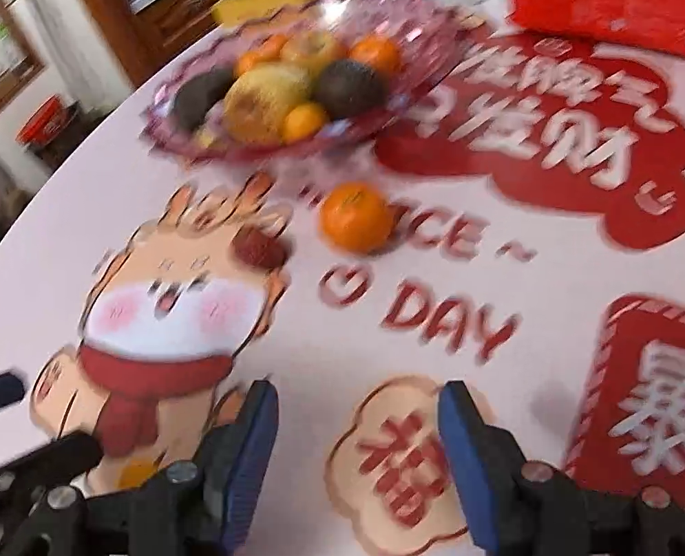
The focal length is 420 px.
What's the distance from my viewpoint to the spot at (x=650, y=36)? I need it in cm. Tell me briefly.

The spot at (x=650, y=36) is at a depth of 30.2 cm.

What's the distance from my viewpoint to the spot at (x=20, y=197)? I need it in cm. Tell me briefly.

The spot at (x=20, y=197) is at a depth of 126.1 cm.

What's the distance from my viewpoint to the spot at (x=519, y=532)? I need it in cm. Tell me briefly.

The spot at (x=519, y=532) is at a depth of 6.3 cm.

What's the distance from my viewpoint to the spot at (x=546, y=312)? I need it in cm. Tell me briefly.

The spot at (x=546, y=312) is at a depth of 21.0 cm.

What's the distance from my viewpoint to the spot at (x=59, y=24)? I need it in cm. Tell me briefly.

The spot at (x=59, y=24) is at a depth of 103.0 cm.

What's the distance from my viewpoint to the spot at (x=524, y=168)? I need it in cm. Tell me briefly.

The spot at (x=524, y=168) is at a depth of 26.9 cm.

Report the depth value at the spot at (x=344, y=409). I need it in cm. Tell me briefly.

The spot at (x=344, y=409) has a depth from the camera of 21.1 cm.

